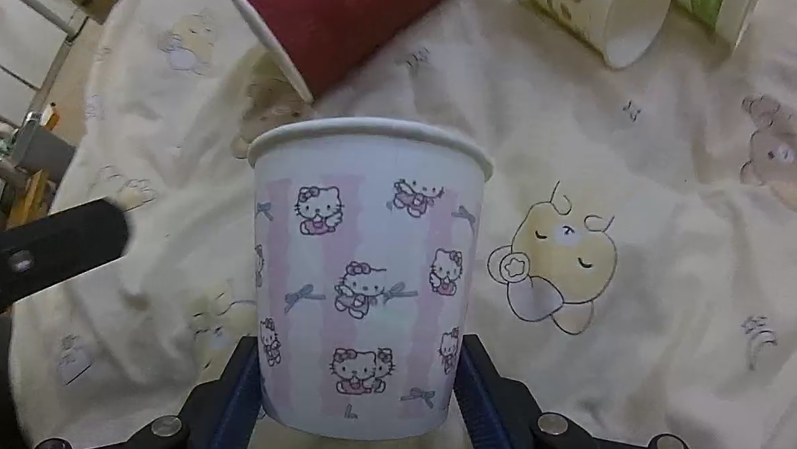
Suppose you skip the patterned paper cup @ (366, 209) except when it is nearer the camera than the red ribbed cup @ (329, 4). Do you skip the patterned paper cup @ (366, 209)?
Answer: no
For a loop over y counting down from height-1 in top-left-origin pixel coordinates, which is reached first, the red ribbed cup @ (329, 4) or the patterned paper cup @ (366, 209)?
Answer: the patterned paper cup
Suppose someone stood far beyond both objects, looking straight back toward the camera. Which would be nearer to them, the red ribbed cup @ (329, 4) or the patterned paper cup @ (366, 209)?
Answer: the red ribbed cup
